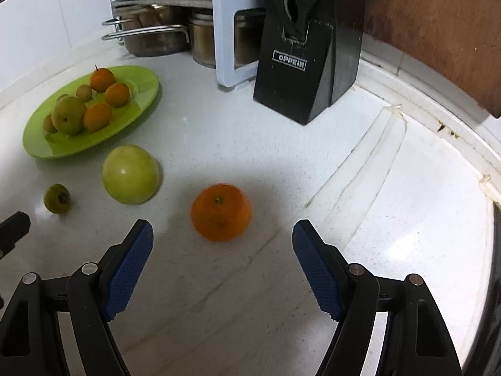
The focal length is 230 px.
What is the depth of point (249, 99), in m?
0.296
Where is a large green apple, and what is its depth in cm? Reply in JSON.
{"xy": [130, 179], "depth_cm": 16.5}
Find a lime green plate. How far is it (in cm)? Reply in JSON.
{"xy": [144, 88], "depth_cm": 29.8}
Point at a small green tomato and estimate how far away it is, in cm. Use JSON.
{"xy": [57, 198], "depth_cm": 16.6}
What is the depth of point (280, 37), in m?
0.219
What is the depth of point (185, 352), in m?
0.108
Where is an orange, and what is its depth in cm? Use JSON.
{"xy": [221, 217], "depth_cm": 14.5}
